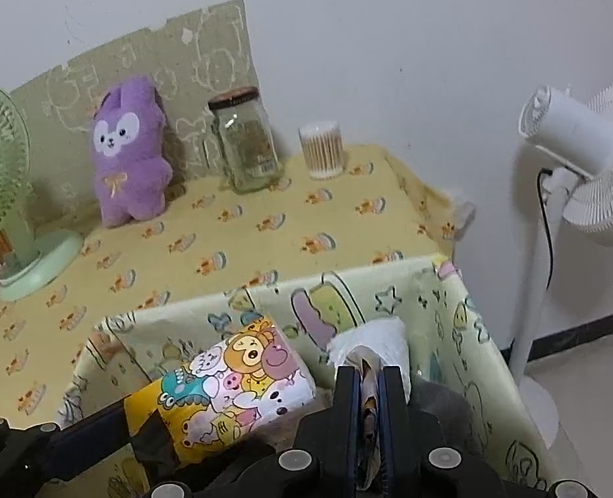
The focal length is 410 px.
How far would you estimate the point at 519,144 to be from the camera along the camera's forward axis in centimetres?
67.7

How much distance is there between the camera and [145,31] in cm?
55.5

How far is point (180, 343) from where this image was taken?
0.21 metres

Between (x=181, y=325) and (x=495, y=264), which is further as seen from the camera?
(x=495, y=264)

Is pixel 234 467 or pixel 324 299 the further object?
pixel 324 299

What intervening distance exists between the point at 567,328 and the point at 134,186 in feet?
3.69

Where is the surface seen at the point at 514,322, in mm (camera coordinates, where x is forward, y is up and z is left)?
(917, -183, -521)

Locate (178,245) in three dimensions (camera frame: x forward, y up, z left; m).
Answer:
(0.494, 0.006, 0.161)

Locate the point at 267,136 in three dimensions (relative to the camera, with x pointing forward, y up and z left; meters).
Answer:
(0.551, 0.156, 0.057)

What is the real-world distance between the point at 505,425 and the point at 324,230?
337mm

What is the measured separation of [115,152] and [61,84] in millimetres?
207

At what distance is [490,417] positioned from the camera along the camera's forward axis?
0.13 metres

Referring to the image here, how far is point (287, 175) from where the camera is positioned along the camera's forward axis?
1.991ft

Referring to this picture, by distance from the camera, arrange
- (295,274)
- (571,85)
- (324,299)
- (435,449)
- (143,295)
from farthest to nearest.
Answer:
(571,85) > (143,295) > (295,274) > (324,299) > (435,449)

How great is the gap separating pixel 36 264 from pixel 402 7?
685 mm

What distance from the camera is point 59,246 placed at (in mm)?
558

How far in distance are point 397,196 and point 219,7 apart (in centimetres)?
41.0

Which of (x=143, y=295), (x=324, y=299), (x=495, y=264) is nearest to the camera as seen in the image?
(x=324, y=299)

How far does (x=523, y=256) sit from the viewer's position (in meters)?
0.81

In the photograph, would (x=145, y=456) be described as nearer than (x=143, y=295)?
Yes

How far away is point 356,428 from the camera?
0.09m

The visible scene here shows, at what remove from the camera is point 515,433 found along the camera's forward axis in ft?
0.36

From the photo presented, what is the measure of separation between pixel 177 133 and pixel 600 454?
46.78 inches
